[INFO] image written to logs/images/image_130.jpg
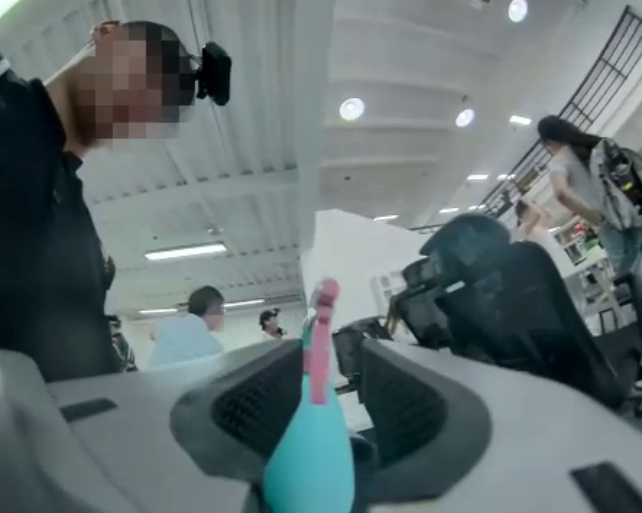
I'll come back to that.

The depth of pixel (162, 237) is two hundred eighty-four centimetres.
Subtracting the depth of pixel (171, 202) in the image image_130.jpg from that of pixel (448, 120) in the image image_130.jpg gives two hundred thirty-five centimetres.
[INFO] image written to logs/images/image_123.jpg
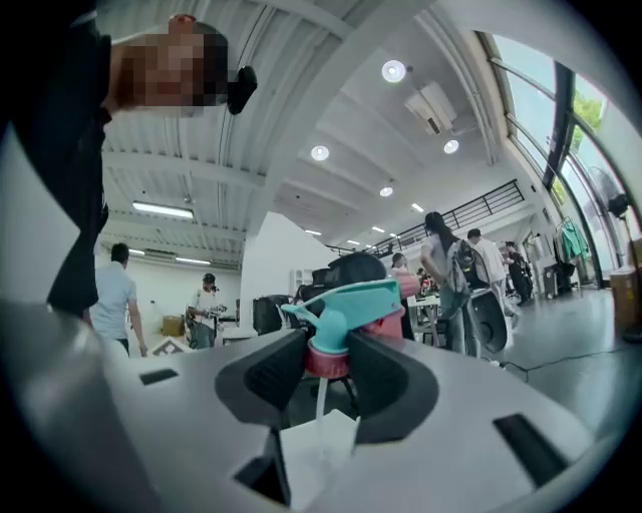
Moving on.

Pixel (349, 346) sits ten centimetres from the camera.
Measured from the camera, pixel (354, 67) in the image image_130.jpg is three hundred eleven centimetres away.
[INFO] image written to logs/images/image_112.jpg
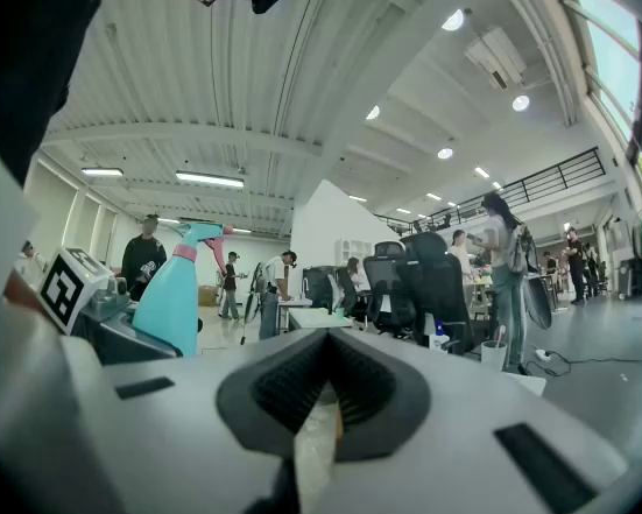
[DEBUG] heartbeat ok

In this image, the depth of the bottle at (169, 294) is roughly seventeen centimetres.
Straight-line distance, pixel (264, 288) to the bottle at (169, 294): two hundred thirty-three centimetres.
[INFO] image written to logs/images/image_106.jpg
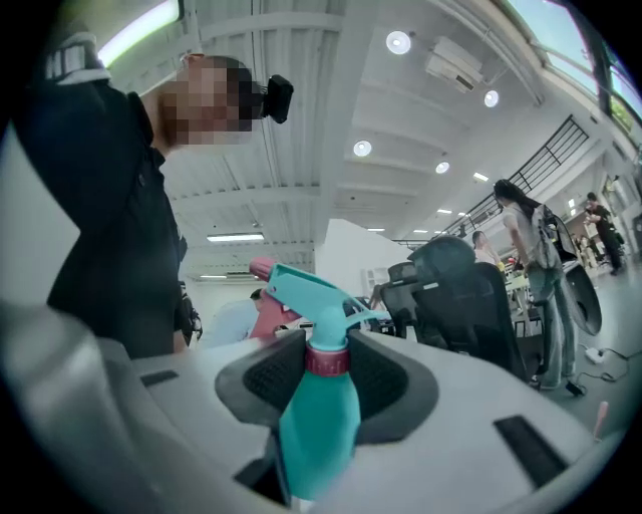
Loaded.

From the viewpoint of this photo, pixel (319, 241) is three hundred thirty-nine centimetres away.
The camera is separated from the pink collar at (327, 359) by eight centimetres.
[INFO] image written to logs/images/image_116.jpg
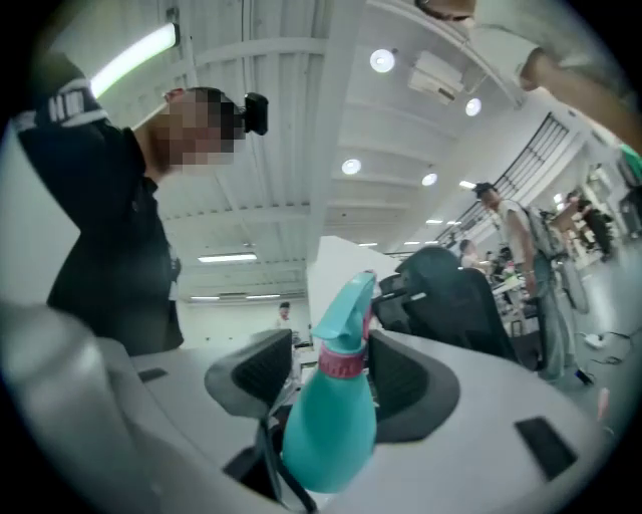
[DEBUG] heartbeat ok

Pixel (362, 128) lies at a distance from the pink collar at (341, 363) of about four hundred sixty-one centimetres.
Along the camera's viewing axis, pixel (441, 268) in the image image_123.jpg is one hundred two centimetres out.
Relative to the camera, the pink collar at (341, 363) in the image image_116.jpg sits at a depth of eight centimetres.
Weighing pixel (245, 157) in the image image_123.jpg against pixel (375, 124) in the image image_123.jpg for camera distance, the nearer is pixel (245, 157) in the image image_123.jpg.
